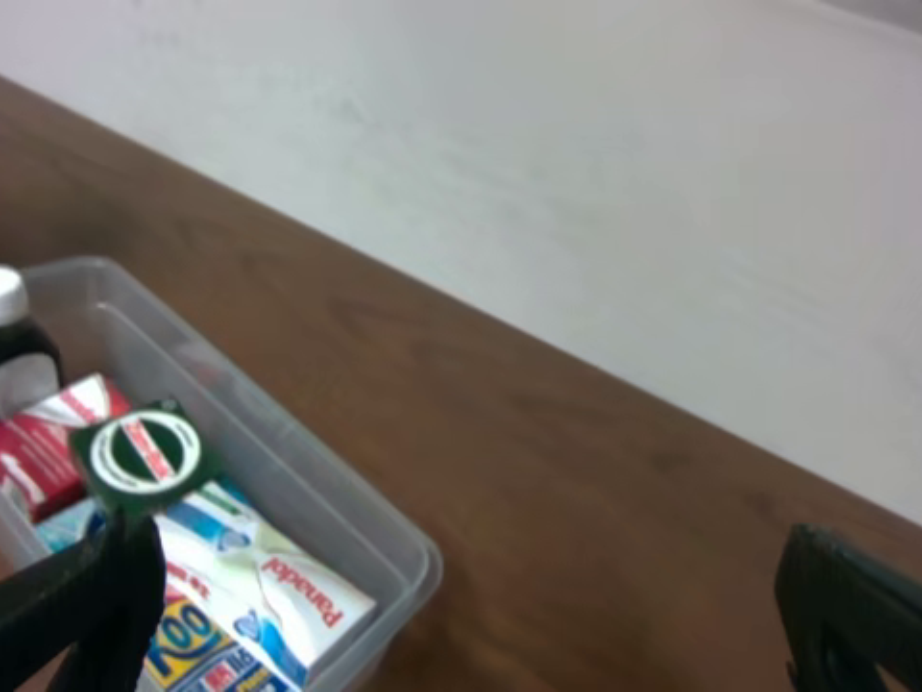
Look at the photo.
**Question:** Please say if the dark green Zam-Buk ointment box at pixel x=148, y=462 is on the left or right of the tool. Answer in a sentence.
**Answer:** Aligning the TCP with the dark green Zam-Buk ointment box at pixel x=148, y=462 requires a shift to the left.

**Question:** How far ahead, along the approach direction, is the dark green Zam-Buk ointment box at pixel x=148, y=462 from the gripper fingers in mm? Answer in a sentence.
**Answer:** The gripper's remaining advance to be level with the dark green Zam-Buk ointment box at pixel x=148, y=462 is 218 millimeters.

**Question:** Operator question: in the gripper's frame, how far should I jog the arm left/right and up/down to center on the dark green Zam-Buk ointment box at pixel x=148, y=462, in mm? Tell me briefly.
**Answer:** Go 182 millimeters to the left and 135 millimeters down.

